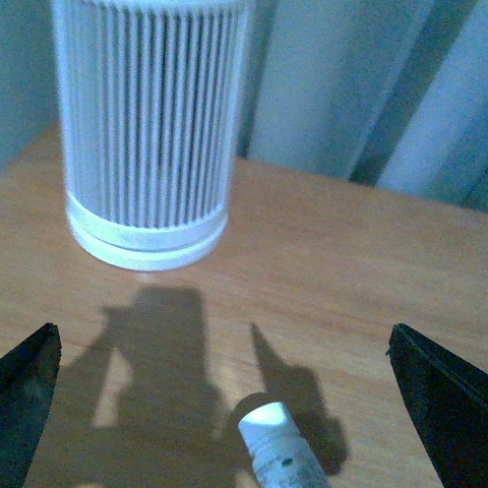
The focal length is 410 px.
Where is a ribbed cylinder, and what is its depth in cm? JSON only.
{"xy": [148, 132], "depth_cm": 21.6}
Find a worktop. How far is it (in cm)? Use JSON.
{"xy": [372, 254], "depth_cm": 31.0}
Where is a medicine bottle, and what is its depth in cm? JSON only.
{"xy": [275, 447], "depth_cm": 17.4}
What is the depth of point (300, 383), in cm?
21.9
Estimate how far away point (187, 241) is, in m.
0.268
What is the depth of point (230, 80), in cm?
21.7
